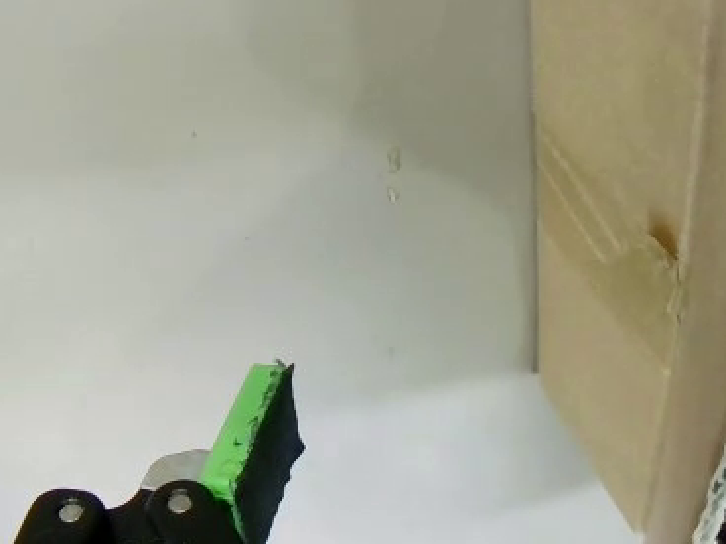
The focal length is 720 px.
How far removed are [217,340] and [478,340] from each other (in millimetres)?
116

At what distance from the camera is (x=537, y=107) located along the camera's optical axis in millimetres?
254

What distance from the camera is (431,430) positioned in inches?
13.66

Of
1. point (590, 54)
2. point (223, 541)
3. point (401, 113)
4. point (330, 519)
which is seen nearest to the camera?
point (223, 541)

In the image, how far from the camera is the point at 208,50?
0.222 metres

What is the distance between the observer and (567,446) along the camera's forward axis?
38.5cm

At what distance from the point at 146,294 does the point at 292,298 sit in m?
0.058

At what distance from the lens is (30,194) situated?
0.234 meters

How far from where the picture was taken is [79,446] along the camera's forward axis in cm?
30.1

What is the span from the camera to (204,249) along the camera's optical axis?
0.262 metres

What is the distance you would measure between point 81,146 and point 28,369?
0.102 meters

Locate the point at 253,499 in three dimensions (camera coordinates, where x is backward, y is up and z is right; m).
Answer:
(-0.115, -0.038, -0.019)

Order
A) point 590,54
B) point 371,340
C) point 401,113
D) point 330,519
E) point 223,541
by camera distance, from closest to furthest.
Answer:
point 223,541 → point 590,54 → point 401,113 → point 371,340 → point 330,519

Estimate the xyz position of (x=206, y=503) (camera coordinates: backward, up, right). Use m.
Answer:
(-0.099, -0.034, -0.023)

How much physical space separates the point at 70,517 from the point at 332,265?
0.190 m

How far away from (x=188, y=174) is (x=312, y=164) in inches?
1.75

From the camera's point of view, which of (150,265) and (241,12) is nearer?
(241,12)

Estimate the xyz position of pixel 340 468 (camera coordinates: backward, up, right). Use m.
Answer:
(-0.347, -0.097, -0.012)

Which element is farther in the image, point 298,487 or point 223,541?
point 298,487

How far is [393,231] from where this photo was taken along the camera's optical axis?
278mm

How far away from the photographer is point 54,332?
0.266 metres

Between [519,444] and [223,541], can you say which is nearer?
[223,541]

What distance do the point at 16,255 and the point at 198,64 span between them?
3.89 inches
